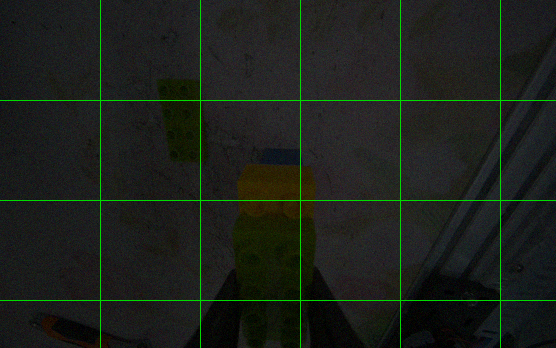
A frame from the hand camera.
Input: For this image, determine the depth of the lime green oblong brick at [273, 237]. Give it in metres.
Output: around 0.072 meters
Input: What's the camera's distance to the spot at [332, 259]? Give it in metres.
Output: around 0.212 meters
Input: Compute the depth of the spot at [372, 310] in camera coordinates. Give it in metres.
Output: around 0.234 meters
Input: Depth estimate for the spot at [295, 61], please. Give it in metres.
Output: around 0.149 meters
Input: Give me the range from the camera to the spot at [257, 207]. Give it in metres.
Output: around 0.078 meters
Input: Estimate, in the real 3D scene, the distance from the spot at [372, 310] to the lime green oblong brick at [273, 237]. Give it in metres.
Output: around 0.242 meters
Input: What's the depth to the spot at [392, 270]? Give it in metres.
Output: around 0.212 meters
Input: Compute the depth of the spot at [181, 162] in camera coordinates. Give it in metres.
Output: around 0.185 meters
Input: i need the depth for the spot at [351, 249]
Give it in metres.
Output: around 0.206 meters
